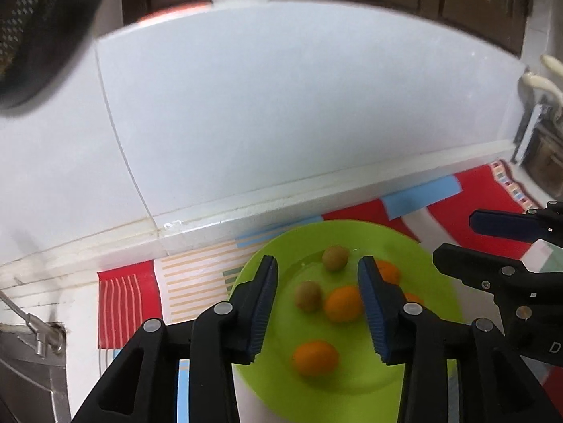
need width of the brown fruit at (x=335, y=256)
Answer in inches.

1.1 inches.

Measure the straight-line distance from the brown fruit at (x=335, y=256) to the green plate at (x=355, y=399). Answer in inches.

5.5 inches.

